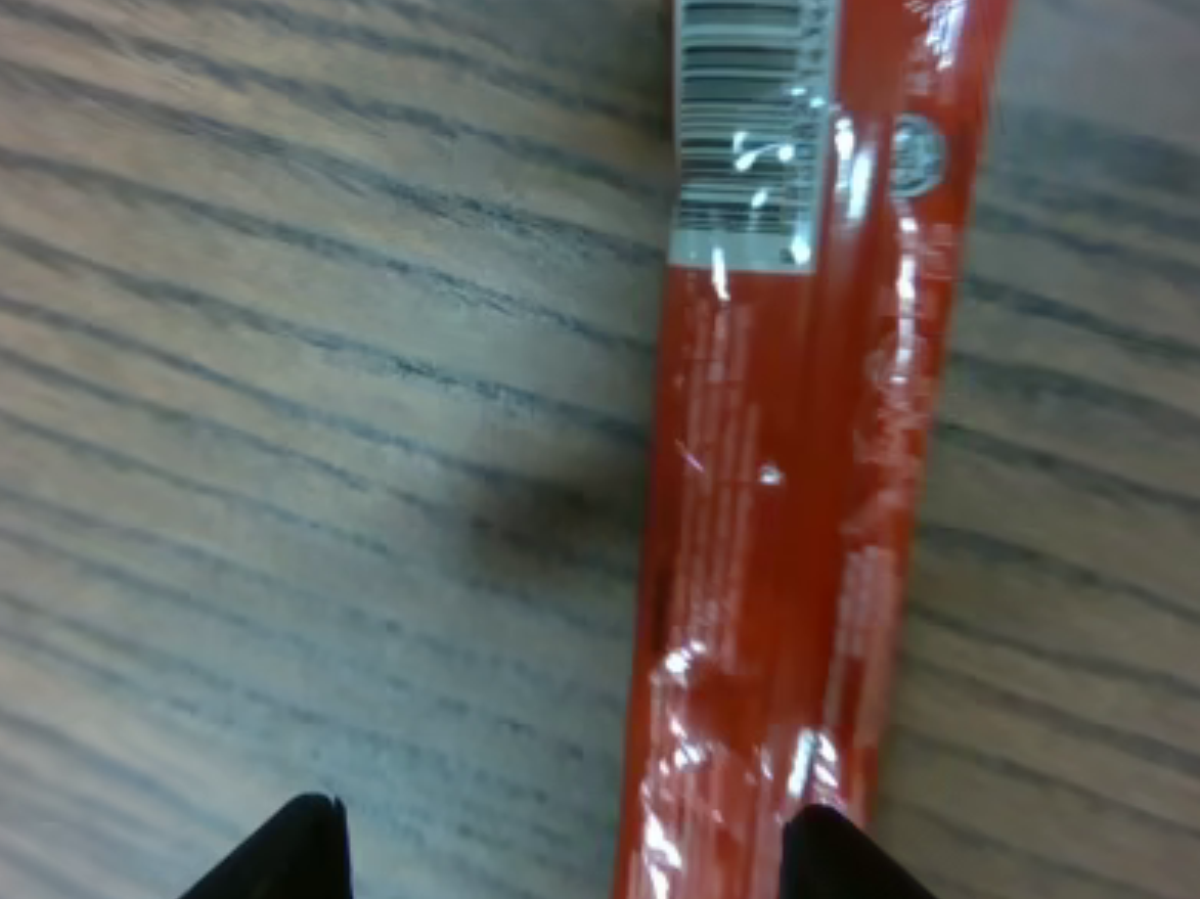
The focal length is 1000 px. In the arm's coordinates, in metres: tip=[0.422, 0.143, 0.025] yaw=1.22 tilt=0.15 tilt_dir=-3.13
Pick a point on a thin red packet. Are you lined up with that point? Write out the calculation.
Thin red packet: pixel (839, 32)
Where the gripper would land: (588, 694)
Offset right in the picture ≈ 0.025 m
Offset up in the picture ≈ 0.076 m
Picture right, in the arm's axes = (cos(yaw), sin(yaw)) = (cos(1.22), sin(1.22)) = (0.344, 0.939)
Picture up, in the arm's axes = (-sin(yaw), cos(yaw)) = (-0.939, 0.344)
Move = offset right × picture right + offset up × picture up = 0.025 × (0.344, 0.939) + 0.076 × (-0.939, 0.344) = (-0.063, 0.050) m
Target = tip + move = (0.422, 0.143) + (-0.063, 0.050) = (0.359, 0.193) m
Length of the move = √((-0.063)² + 0.050²) = 0.080 m
Lined up (within 0.02 m)? 0.080 ≥ 0.02, so no
